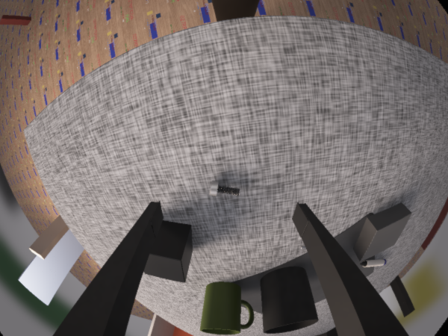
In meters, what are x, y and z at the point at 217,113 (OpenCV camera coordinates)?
(-0.005, -0.048, 0.144)

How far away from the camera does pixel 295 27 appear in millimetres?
105

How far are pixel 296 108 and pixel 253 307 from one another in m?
0.452

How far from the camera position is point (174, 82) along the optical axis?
0.133 meters

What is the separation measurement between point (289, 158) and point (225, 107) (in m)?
0.078

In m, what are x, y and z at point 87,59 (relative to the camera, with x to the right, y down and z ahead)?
(-0.872, -0.700, 0.687)

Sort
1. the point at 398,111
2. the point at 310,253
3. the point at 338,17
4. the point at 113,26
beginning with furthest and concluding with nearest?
the point at 113,26 > the point at 338,17 > the point at 398,111 > the point at 310,253

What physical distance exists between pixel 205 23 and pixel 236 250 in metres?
0.944

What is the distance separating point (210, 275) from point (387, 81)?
1.253ft

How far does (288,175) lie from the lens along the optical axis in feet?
0.548

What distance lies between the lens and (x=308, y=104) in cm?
13.5

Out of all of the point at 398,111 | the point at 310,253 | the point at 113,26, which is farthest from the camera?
the point at 113,26

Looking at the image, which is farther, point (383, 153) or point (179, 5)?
point (179, 5)

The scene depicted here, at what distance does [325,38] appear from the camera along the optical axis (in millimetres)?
105

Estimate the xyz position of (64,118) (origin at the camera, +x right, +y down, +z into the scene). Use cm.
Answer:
(-20.8, -6.4, 14.7)

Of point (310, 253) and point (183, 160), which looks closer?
point (310, 253)

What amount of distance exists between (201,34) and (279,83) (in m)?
0.080

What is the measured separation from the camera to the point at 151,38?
66.6cm

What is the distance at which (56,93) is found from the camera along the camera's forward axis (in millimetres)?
767

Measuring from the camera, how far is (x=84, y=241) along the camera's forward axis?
0.261 m

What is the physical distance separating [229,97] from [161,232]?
164 millimetres

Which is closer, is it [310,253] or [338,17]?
[310,253]

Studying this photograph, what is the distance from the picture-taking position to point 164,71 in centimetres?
12.8
